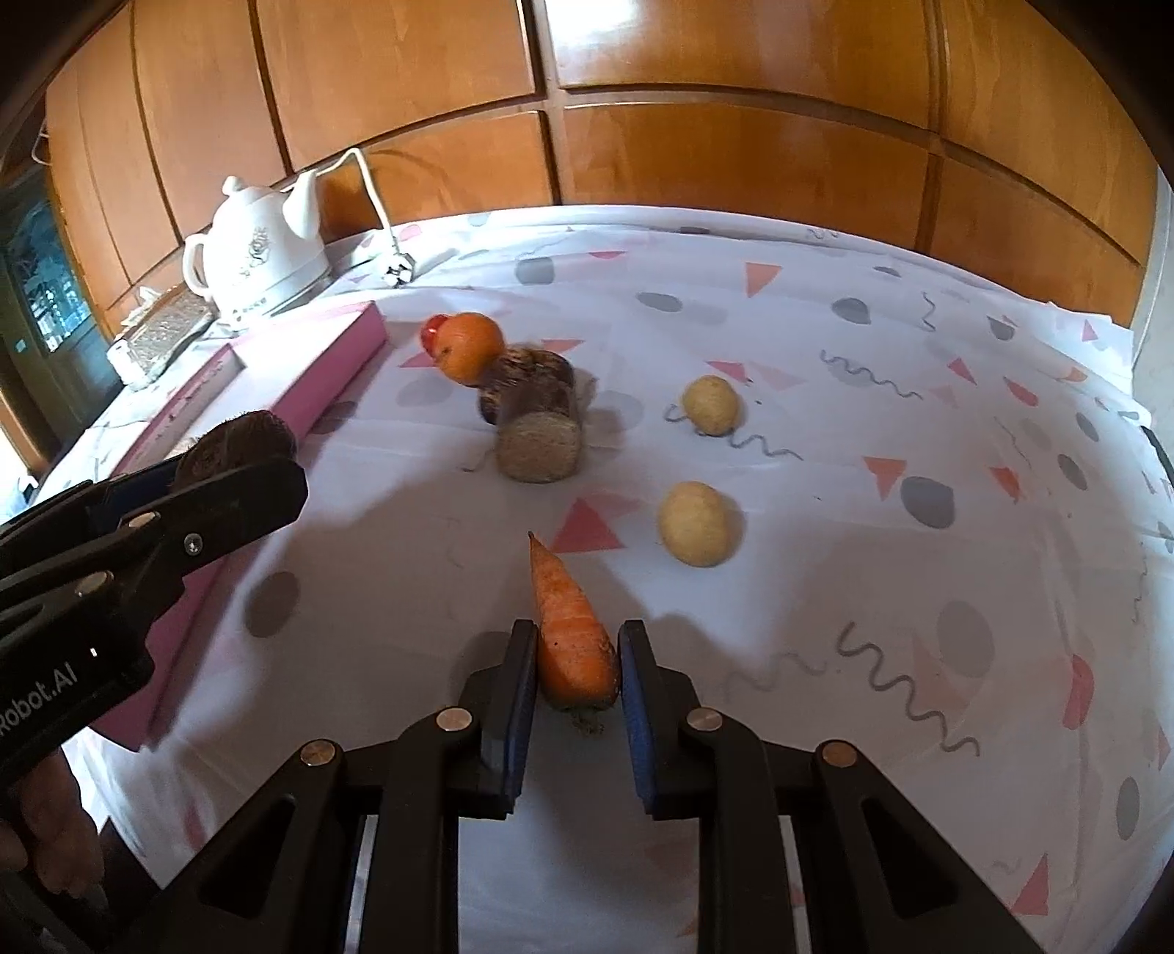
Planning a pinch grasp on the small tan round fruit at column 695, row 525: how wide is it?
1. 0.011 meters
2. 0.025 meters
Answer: 2.
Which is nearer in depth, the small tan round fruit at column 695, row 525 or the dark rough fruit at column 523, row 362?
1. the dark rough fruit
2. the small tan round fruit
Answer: 2.
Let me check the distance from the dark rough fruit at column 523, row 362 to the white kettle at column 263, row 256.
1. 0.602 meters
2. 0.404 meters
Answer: 2.
